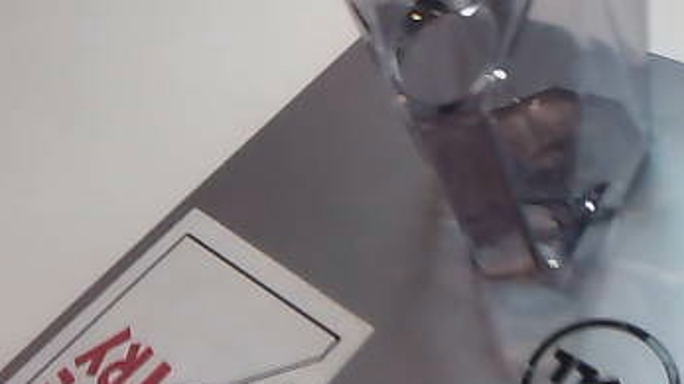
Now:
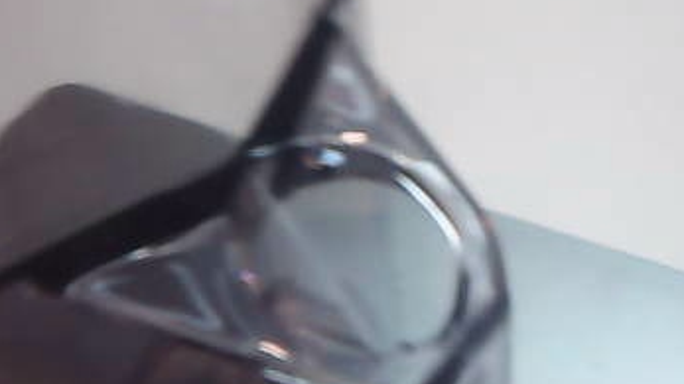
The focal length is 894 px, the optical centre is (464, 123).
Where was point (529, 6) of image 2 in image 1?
out of view
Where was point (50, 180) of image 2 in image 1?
hidden
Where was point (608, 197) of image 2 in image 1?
out of view
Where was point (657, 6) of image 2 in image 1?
out of view
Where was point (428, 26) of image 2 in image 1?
out of view
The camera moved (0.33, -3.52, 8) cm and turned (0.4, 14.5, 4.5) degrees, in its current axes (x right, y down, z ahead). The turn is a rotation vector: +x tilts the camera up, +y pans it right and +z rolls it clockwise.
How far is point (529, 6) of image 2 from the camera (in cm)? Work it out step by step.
Match in image 1: out of view, so can't triangulate
Depth ≈ 29.9 cm
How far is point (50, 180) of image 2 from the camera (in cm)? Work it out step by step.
Match in image 1: hidden, so can't triangulate
Depth ≈ 24.0 cm
